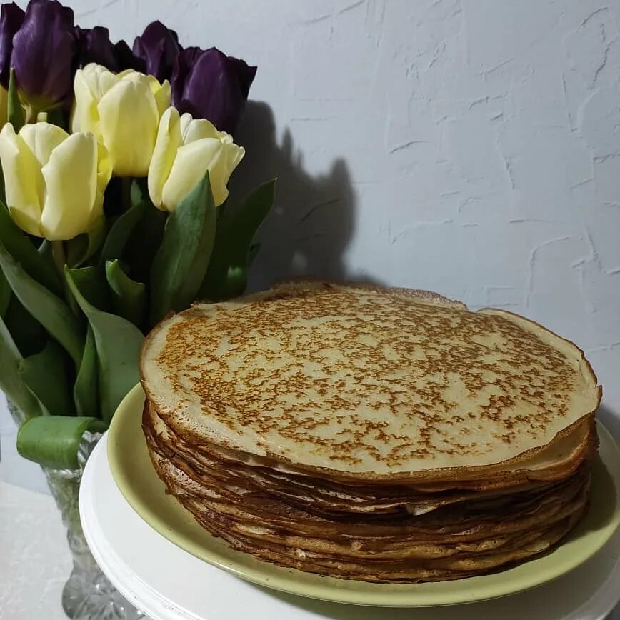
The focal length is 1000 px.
**Question:** i need the depth for the purple tulip at 211,86
**Answer:** ~56.3 cm

**Question:** Is it the case that the golden brown pancake at 369,428 lies farther from the camera than the green leaf at 183,252?
**Answer:** No

**Question:** The yellow tulip at 120,114 — depth?
**Answer:** ~52.8 cm

